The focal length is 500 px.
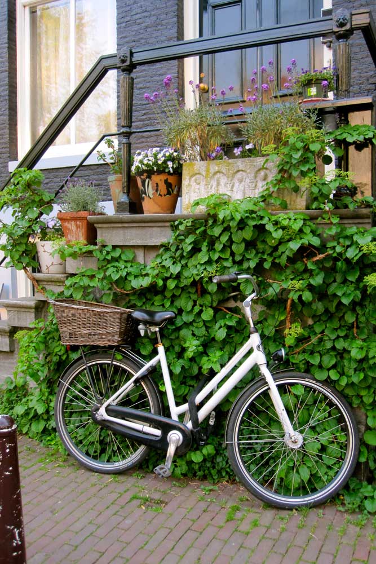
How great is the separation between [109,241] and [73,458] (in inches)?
62.3

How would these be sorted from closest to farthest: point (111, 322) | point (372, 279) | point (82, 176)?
point (372, 279), point (111, 322), point (82, 176)

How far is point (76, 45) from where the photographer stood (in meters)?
7.18

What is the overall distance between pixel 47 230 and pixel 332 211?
2.45 m

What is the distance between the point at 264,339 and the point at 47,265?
1.84 metres

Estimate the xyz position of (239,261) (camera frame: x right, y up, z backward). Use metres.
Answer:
(0.32, 0.13, -3.16)

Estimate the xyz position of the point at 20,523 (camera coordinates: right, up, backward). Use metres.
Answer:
(-0.65, -0.93, -1.92)

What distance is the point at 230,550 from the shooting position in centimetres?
248

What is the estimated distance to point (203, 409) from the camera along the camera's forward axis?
119 inches

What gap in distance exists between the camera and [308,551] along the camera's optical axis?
2459 mm

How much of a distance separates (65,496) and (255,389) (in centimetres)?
133

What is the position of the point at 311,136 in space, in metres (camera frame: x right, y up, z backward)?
(0.73, 0.87, -2.98)

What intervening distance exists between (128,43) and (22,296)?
3.63m

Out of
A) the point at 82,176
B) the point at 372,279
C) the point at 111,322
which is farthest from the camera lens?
the point at 82,176

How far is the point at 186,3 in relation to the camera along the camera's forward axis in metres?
6.10

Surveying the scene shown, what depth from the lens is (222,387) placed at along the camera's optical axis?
118 inches

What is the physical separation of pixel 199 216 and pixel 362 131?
110 cm

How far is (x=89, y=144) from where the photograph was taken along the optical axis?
6988mm

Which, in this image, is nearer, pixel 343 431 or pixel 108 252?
pixel 343 431

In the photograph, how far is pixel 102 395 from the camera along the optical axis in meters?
3.72

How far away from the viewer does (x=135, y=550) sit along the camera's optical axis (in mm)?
2506

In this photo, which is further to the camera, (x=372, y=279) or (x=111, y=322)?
(x=111, y=322)
